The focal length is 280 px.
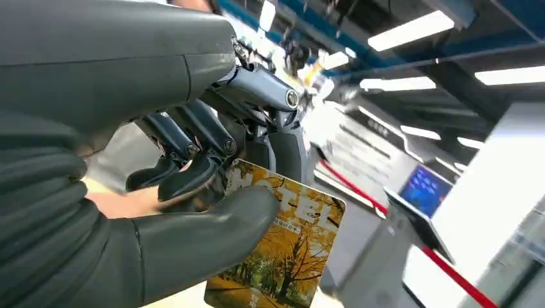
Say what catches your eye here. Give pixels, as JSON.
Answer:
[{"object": "card", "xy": [283, 250]}]

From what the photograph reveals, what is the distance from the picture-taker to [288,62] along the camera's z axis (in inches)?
76.18

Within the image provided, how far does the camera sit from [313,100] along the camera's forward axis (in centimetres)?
206.1
